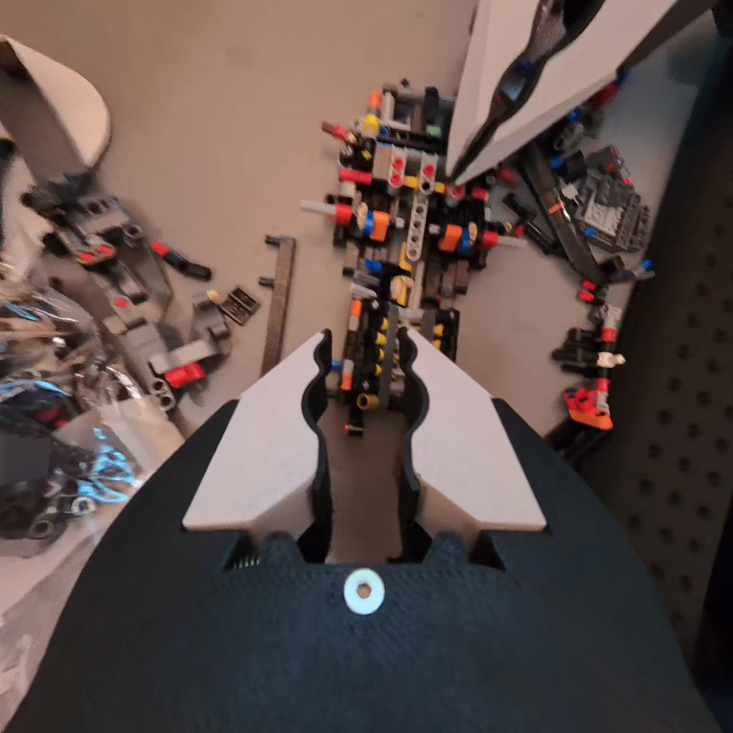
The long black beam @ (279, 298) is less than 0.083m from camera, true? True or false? false
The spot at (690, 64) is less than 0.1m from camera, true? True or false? false
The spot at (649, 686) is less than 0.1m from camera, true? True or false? true
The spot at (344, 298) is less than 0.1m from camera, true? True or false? false
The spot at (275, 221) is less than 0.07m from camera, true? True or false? false
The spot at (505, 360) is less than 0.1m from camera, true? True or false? false
